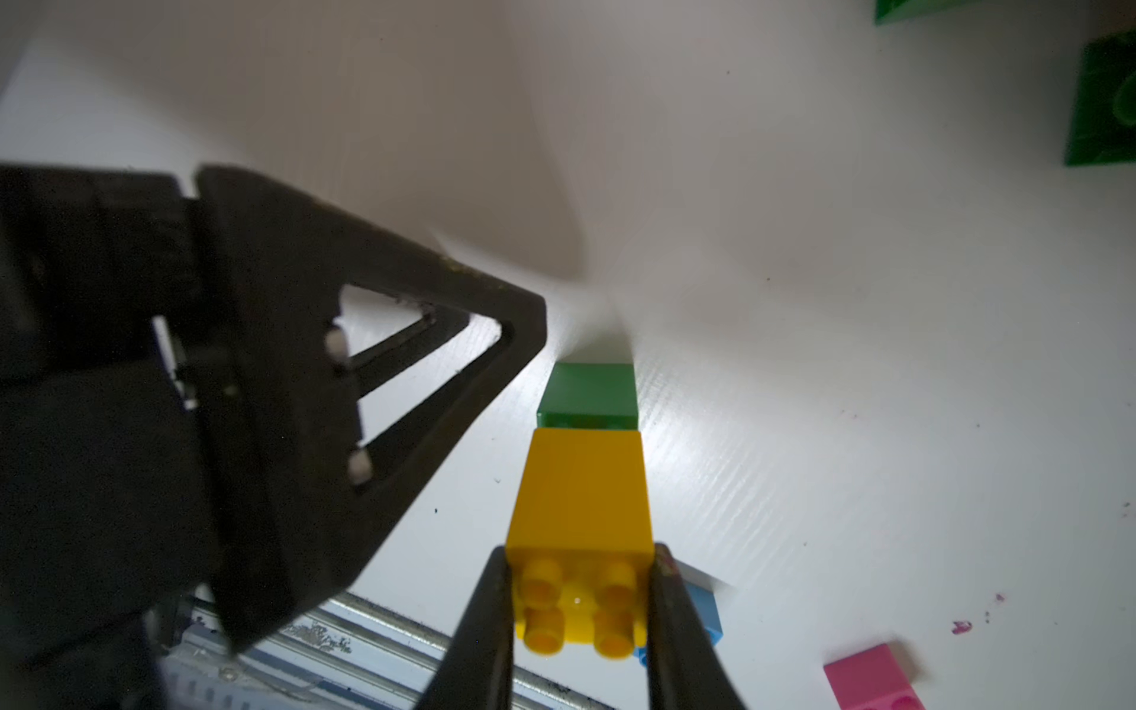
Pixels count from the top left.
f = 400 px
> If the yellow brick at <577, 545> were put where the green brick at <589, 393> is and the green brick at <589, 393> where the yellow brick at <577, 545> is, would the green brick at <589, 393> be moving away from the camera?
No.
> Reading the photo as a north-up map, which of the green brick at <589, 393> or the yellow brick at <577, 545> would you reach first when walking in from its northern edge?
The green brick.
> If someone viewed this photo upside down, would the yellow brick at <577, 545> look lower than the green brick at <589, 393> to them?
No.
